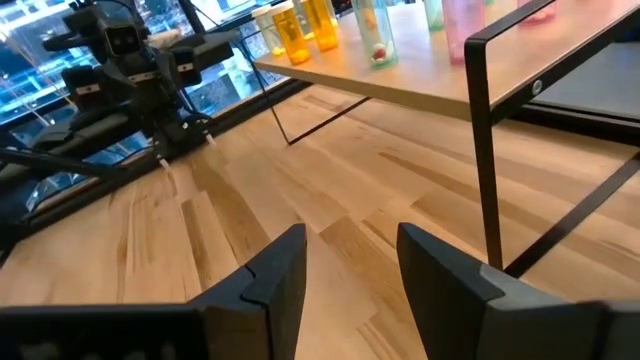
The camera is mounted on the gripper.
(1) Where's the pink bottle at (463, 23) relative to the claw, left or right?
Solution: right
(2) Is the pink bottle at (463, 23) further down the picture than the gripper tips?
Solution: no
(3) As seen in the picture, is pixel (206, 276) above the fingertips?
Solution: no
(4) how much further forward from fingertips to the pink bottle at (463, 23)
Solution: approx. 0.121 m
